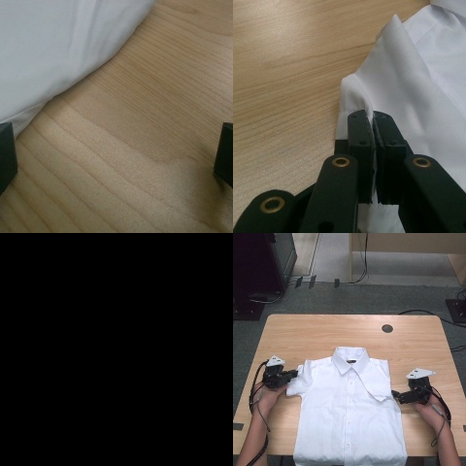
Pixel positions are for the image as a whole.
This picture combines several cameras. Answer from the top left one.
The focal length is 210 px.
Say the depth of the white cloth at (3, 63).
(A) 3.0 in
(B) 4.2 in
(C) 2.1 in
B
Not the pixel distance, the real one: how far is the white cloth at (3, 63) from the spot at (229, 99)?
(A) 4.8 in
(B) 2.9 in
A
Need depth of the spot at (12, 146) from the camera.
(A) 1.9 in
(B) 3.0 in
B
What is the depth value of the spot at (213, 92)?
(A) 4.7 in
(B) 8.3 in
A
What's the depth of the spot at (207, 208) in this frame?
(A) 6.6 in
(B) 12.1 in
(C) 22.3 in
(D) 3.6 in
D
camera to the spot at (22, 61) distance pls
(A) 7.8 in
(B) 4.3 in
B
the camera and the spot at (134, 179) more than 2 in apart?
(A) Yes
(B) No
A
